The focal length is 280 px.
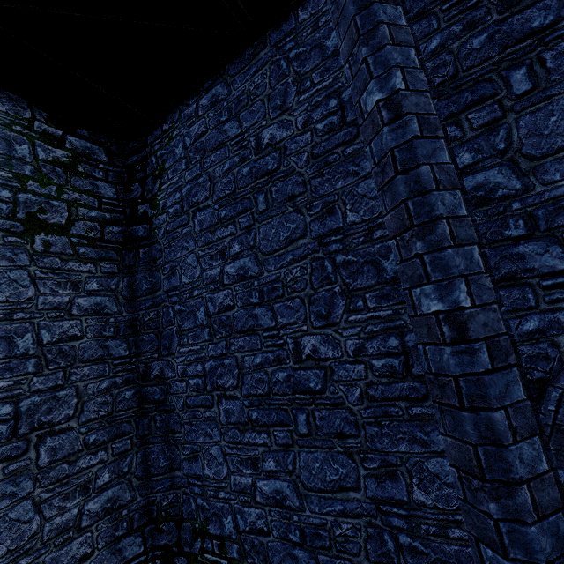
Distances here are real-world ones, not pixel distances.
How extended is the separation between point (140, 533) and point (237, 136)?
24.6ft

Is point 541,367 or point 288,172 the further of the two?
point 288,172

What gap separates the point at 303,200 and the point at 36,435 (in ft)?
18.1

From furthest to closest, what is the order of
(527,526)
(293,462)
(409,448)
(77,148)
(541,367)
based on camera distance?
(77,148), (293,462), (409,448), (541,367), (527,526)

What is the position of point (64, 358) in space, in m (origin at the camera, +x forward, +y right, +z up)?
(4.94, -3.80, -1.33)

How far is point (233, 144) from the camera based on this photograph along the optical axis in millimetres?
5176

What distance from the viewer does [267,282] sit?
4.59 m

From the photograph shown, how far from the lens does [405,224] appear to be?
1.87 m

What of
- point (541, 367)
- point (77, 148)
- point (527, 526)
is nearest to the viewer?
point (527, 526)

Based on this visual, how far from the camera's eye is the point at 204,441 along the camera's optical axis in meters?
5.06

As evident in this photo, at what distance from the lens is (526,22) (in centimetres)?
306

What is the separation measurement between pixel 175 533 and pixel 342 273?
5720mm

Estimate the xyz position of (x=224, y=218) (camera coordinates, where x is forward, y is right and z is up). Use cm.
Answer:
(517, -106, 117)

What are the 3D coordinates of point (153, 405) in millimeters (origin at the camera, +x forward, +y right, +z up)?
(5680, -2582, -2494)

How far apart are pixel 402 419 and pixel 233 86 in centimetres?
610

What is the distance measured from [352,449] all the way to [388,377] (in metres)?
1.10

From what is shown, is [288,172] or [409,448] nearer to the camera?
[409,448]

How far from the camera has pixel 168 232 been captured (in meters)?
5.98

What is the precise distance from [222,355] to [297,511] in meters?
2.55

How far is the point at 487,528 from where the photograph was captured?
61.6 inches

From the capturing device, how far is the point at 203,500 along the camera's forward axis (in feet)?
16.4

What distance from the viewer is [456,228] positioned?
69.1 inches

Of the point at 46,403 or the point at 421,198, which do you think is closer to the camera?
the point at 421,198
